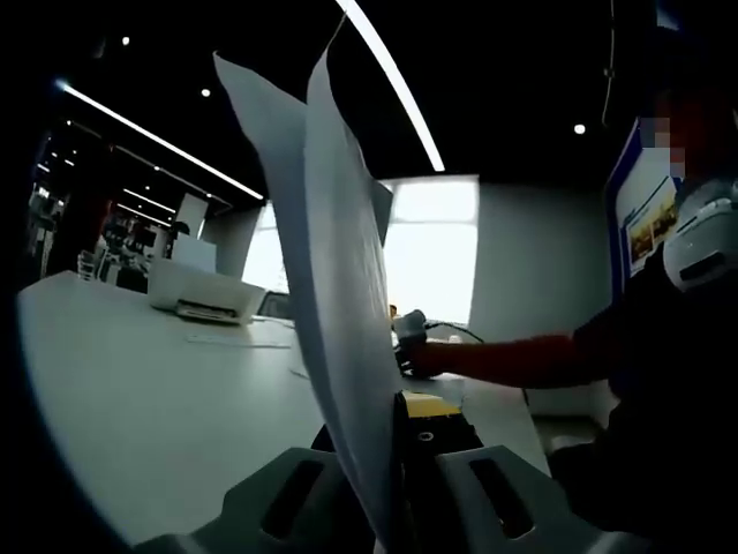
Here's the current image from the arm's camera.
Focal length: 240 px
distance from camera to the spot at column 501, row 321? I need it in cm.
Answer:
approx. 219.9 centimeters
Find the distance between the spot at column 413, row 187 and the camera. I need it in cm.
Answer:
approx. 301.6 centimeters
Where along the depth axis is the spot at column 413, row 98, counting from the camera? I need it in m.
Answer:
approx. 1.578 meters
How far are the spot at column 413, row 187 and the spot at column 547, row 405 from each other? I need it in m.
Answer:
approx. 3.007 meters
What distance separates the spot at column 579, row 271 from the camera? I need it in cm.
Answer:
approx. 192.3 centimeters
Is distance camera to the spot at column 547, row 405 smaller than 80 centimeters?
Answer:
no
